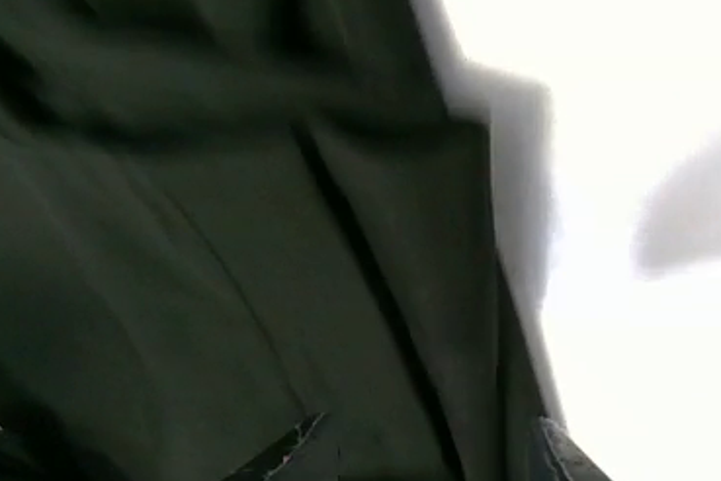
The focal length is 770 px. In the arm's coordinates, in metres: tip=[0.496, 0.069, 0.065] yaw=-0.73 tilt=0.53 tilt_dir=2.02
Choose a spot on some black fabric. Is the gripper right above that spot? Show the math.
Black fabric: at (153, 180)
Where the gripper would land: (532, 305)
Error right in the image ≈ -0.091 m
Error up in the image ≈ 0.022 m
Image right, in the arm's axes = (cos(yaw), sin(yaw)) = (cos(-0.73), sin(-0.73)) = (0.745, -0.667)
Image up, in the arm's axes = (-sin(yaw), cos(yaw)) = (0.667, 0.745)
Move = error right * image right + error up * image up = -0.091 * (0.745, -0.667) + 0.022 * (0.667, 0.745) = (-0.053, 0.077) m
Goal = tip + move = (0.496, 0.069) + (-0.053, 0.077) = (0.443, 0.146) m
Distance to move = sqrt((-0.053)^2 + 0.077^2) = 0.093 m
Lined up (within 0.02 m)? 0.093 >= 0.02, so no
